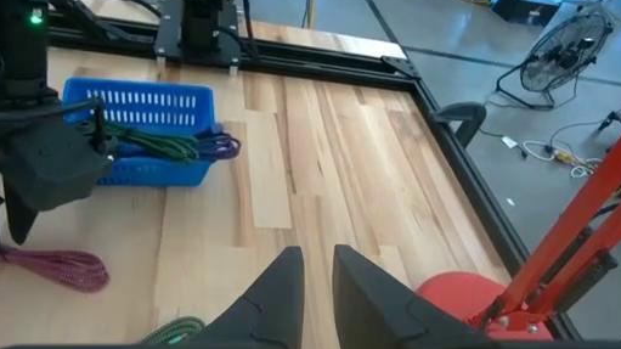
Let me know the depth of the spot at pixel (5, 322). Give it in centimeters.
Around 28.2 cm.
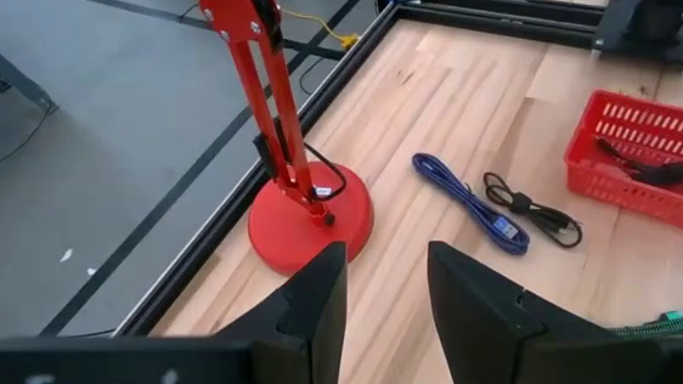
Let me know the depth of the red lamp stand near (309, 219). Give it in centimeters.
Around 44.4 cm.
